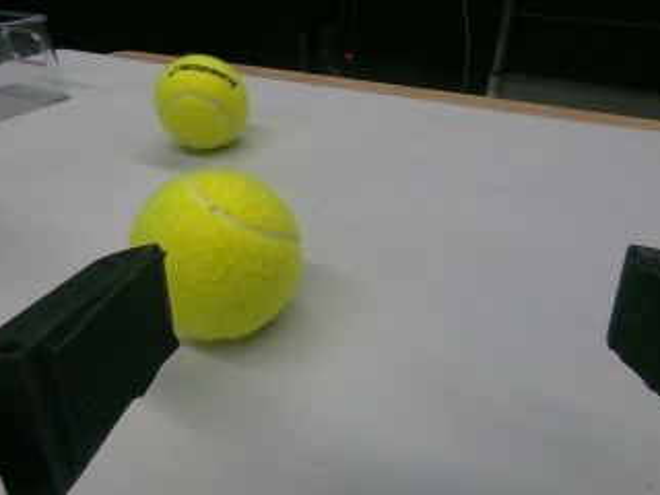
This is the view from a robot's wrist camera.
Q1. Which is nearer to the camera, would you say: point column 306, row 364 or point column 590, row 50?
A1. Point column 306, row 364 is in front.

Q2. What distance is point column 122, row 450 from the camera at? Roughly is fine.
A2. Point column 122, row 450 sits about 6 inches away.

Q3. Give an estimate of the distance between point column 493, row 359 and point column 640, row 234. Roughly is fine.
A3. ~5 inches

